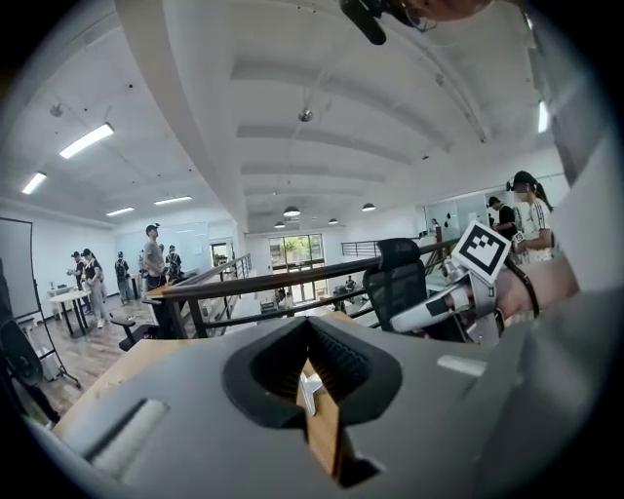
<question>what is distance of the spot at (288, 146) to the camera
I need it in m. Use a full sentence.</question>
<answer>The spot at (288, 146) lies at roughly 3.45 metres from the camera.</answer>
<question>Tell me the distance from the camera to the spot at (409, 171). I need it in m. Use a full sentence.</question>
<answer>In this image, the depth of the spot at (409, 171) is roughly 4.91 metres.</answer>
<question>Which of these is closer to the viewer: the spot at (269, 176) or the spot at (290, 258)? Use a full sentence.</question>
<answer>Of the spot at (269, 176) and the spot at (290, 258), the lower depth value goes to the spot at (269, 176).</answer>
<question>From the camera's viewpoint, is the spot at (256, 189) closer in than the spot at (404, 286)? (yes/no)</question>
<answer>no</answer>
